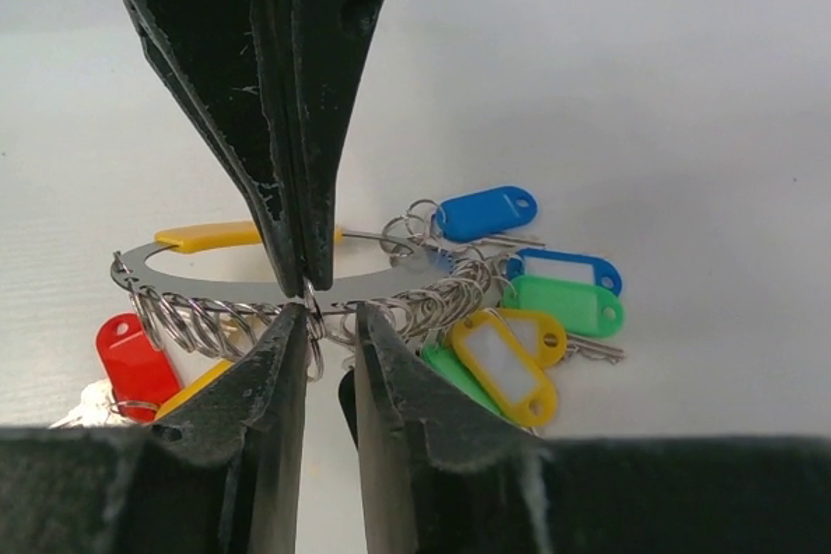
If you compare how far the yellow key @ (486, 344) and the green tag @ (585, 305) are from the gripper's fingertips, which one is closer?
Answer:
The yellow key.
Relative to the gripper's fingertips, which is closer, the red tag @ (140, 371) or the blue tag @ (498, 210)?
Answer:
The red tag.
